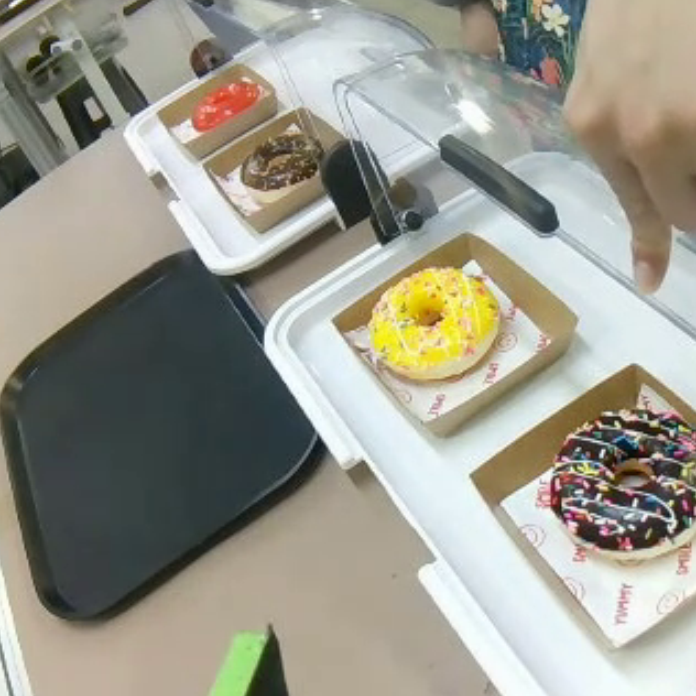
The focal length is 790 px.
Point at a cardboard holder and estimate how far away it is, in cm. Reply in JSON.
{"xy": [465, 249], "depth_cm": 61.3}
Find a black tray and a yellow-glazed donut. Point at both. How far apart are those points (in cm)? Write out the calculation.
Black tray: at (157, 432), depth ≈ 61.6 cm
Yellow-glazed donut: at (435, 322), depth ≈ 56.8 cm
Difference in the image plane ≈ 24.4 cm
Depth difference = 61.6 − 56.8 = 4.8 cm
Total distance = √(difference in the image plane² + depth difference²) = √(24.4² + 4.8²) = 24.9 cm
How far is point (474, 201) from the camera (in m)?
0.652
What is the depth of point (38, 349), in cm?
72.5
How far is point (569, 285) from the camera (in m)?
0.586
